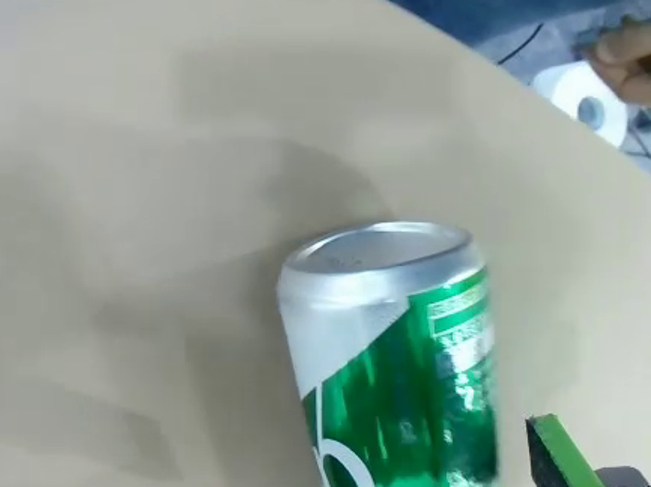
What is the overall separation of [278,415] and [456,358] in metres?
0.06

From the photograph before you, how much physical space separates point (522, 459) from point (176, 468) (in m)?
0.13

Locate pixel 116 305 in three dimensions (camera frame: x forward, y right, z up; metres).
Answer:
(0.137, -0.056, -0.016)

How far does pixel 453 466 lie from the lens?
0.12 metres

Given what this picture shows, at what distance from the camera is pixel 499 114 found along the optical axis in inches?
6.08

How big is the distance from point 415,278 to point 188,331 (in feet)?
0.21

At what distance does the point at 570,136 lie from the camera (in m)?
0.16

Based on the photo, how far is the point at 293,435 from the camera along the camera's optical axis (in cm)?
16.0

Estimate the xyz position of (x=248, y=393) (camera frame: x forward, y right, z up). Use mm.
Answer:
(153, -22, -43)

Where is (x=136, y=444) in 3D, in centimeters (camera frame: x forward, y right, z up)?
(14.7, -5.7, -5.9)

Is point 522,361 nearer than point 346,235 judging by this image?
No

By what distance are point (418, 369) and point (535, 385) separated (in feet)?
0.29

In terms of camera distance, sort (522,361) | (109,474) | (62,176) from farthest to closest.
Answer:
(522,361) → (109,474) → (62,176)

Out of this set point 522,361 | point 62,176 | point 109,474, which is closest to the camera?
point 62,176

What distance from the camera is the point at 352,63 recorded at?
0.457ft

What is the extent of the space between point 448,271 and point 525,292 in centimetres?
6.7

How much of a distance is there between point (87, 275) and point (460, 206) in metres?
0.11

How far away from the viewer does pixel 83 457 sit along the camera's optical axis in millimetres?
144

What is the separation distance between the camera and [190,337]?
145 mm

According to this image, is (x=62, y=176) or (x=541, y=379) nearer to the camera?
(x=62, y=176)

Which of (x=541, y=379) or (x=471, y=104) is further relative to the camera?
(x=541, y=379)

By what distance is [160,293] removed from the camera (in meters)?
0.14

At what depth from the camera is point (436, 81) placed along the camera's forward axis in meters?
0.15
